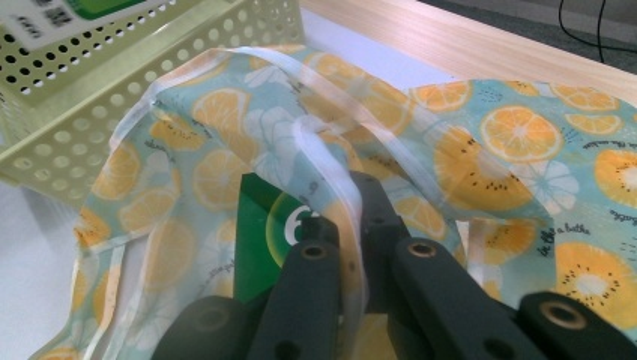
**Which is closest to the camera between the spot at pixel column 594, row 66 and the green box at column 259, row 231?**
The green box at column 259, row 231.

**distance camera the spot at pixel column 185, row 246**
230 mm.

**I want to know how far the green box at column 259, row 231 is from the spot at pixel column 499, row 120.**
194 mm.

